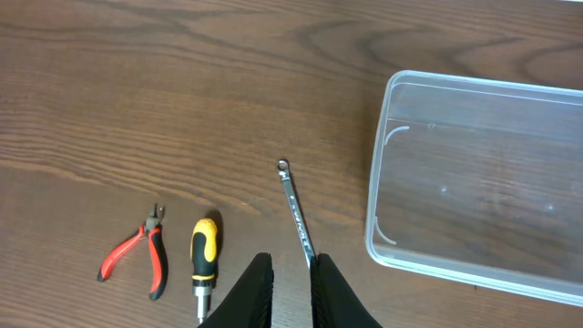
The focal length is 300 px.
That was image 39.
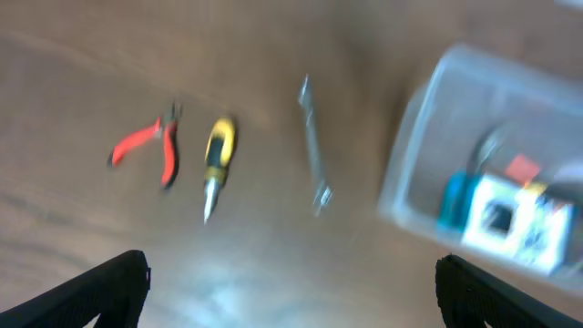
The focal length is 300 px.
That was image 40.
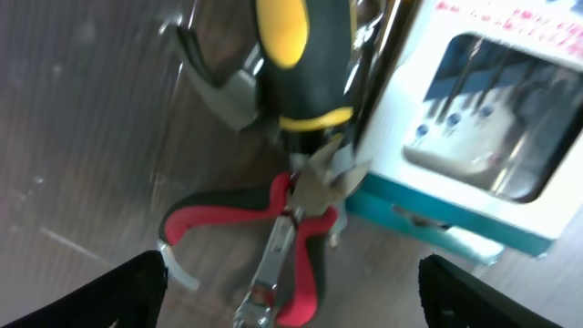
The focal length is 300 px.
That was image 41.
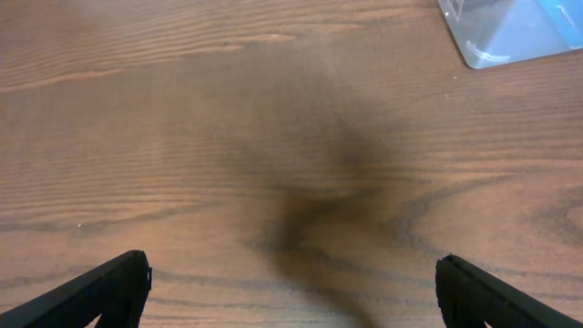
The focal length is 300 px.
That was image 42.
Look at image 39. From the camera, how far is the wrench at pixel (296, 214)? approx. 0.354 m
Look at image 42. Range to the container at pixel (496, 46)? approx. 0.241 m
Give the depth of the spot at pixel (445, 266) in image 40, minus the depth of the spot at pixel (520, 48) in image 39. -0.295 m
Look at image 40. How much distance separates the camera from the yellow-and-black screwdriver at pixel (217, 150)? approx. 0.351 m
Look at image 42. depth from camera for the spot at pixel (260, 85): approx. 0.314 m
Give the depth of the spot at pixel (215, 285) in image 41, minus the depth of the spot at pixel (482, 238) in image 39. -0.177 m
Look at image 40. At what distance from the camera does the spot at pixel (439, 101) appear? approx. 0.402 m
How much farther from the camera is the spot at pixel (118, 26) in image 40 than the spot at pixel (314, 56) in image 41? 0.315 m
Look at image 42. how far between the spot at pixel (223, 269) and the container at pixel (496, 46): approx. 0.293 m
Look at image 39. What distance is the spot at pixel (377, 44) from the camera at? approx. 0.404 m
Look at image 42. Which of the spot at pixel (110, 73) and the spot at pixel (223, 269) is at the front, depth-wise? the spot at pixel (223, 269)
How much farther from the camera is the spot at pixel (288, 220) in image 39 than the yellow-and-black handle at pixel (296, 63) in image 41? 0.280 m
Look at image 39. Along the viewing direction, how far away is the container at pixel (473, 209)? approx. 0.345 m
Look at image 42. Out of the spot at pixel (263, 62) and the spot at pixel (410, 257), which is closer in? the spot at pixel (410, 257)
